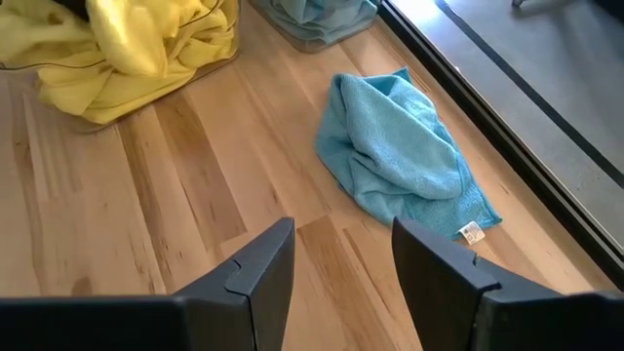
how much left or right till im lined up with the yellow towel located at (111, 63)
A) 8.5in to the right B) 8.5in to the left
B
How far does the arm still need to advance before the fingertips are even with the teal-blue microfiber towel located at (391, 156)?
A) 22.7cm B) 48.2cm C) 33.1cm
A
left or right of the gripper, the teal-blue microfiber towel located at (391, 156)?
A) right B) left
A
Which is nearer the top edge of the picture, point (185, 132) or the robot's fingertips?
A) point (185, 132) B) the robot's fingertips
A
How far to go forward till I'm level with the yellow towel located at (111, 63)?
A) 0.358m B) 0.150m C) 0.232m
C
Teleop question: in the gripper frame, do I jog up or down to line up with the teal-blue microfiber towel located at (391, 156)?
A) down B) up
A
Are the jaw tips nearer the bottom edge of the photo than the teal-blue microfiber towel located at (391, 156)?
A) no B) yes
B
